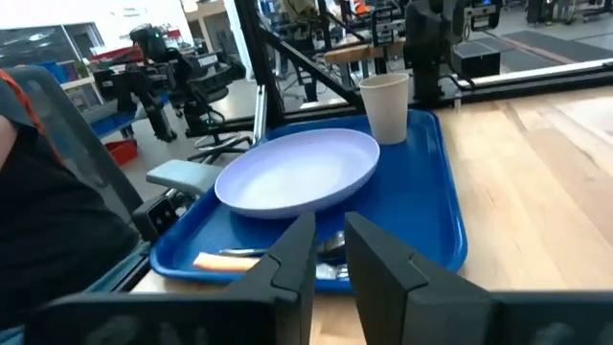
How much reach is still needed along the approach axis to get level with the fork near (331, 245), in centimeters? About 18.2 centimeters.
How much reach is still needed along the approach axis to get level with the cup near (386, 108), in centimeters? About 40.6 centimeters.
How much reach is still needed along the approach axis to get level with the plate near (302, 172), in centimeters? About 37.6 centimeters.
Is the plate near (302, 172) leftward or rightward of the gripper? Left.
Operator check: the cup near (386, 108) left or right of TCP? Right.
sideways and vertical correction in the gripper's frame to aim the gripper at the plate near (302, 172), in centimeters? 1.7 centimeters left and 12.3 centimeters down.
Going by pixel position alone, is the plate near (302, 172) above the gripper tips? Yes.
